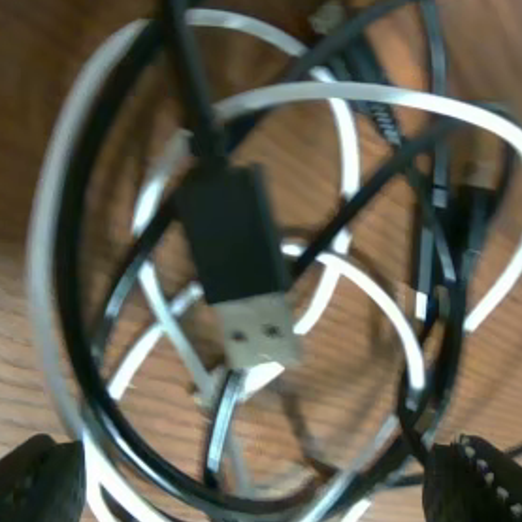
What's the physical length of the black USB plug (inches)? 1.4 inches
Tell me if the black USB plug would slide into a 1 inch opening without touching the sides. Yes
Where along the depth axis is the black USB plug, counting from the camera (inches)? 4.0 inches
